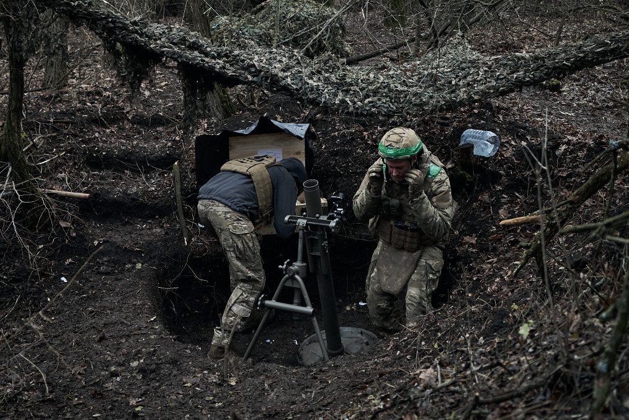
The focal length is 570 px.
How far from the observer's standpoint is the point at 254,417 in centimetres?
429

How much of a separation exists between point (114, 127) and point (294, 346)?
4173mm

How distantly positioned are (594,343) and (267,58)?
4850mm

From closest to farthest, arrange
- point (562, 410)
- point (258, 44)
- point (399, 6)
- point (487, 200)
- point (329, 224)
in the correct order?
1. point (562, 410)
2. point (329, 224)
3. point (487, 200)
4. point (258, 44)
5. point (399, 6)

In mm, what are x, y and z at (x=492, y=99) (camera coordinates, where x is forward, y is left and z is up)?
(7637, -2400, 1496)

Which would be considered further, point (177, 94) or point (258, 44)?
point (177, 94)

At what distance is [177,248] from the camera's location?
22.1 feet

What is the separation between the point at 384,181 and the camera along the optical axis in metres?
5.43

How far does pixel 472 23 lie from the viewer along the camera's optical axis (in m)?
8.91

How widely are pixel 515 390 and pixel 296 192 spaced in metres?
3.11

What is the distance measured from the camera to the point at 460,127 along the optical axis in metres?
7.07

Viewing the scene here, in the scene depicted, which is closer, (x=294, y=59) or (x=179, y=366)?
(x=179, y=366)

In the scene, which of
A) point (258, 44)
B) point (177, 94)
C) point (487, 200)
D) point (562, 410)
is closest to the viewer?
point (562, 410)

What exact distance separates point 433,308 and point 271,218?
76.8 inches

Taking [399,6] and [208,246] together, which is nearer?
[208,246]

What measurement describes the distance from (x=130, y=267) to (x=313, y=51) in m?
4.82

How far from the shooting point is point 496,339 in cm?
391

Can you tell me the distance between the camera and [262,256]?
22.9ft

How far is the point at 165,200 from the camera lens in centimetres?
715

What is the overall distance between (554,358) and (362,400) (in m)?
1.43

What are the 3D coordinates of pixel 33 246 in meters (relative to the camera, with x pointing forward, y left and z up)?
(6.30, 3.13, -0.41)

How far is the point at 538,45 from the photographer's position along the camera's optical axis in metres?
10.3

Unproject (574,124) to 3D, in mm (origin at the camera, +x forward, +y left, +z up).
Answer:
(7293, -3357, 1100)
